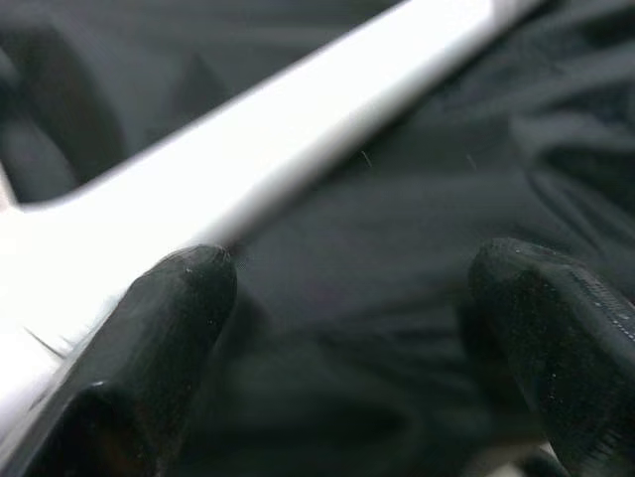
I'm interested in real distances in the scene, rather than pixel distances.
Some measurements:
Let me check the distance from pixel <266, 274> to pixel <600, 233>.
11.6 cm
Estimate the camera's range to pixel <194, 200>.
12.4 cm
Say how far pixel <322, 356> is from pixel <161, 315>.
6.0 cm
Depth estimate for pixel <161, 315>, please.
6.7 cm
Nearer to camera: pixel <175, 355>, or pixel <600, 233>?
Pixel <175, 355>
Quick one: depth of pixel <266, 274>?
12.6 cm
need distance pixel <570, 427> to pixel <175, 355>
6.6 cm
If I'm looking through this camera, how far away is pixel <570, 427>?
6.6 cm
